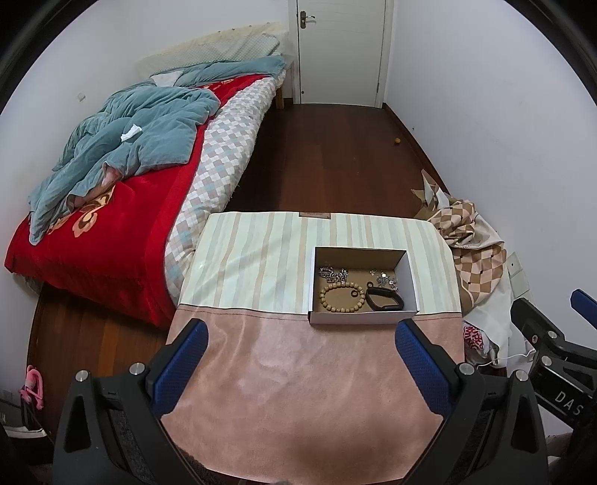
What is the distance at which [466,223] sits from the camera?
699mm

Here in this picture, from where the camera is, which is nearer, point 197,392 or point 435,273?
point 197,392

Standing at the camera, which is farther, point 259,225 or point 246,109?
point 246,109

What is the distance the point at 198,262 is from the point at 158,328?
23.83 inches

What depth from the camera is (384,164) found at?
4.421ft

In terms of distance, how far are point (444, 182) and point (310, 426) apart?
1.382m

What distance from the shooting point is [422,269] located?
433 millimetres

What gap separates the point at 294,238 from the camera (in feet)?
1.578

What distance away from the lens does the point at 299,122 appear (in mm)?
1691

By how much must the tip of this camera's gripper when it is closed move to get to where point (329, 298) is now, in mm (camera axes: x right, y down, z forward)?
(52, 46, 277)

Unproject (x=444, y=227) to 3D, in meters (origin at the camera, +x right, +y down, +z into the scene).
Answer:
(0.512, -0.091, 0.697)

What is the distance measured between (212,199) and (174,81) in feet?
5.732

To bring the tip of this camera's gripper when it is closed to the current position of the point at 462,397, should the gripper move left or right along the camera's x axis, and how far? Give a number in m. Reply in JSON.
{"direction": "right", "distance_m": 0.054}

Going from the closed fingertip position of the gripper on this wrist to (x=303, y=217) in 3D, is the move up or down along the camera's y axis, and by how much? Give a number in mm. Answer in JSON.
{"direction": "up", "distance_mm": 116}

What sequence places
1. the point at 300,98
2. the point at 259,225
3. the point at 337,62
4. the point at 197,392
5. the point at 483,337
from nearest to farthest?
1. the point at 197,392
2. the point at 259,225
3. the point at 483,337
4. the point at 337,62
5. the point at 300,98

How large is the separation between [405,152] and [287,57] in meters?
1.271

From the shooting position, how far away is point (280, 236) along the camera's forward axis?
484 millimetres

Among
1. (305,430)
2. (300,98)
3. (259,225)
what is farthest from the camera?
(300,98)

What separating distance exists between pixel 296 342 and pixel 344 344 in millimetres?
81

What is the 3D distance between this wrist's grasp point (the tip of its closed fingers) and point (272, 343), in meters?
0.266

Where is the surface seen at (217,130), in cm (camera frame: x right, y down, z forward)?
(-30.6, -45.5, 71.8)

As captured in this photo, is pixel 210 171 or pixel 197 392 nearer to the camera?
pixel 197 392

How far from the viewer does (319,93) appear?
1.840 metres

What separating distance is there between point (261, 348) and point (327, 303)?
138 mm

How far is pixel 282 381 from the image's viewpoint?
32.8cm

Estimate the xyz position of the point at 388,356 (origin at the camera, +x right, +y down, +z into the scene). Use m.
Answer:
(0.151, 0.177, 0.344)

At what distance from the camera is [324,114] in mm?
1782
